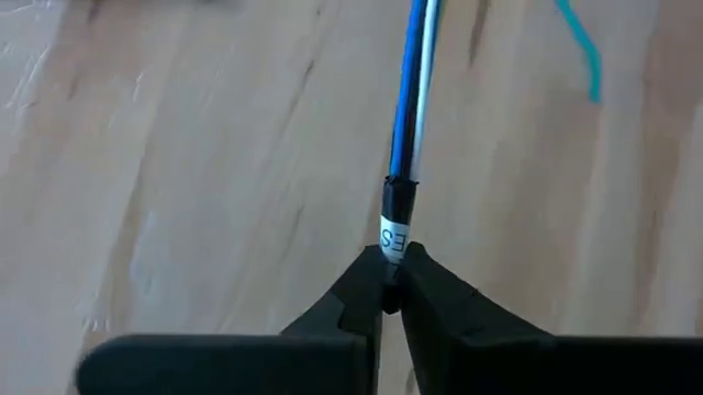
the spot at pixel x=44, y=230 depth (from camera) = 12.6 cm.
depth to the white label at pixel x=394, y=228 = 9.6 cm.
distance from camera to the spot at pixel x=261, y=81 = 13.7 cm.
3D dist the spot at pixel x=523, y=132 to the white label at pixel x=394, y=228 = 8.7 cm.
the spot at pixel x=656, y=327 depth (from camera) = 14.9 cm.
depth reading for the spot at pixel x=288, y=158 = 13.6 cm.
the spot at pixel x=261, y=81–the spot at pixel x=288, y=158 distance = 3.2 cm.
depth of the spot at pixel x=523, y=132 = 14.7 cm.
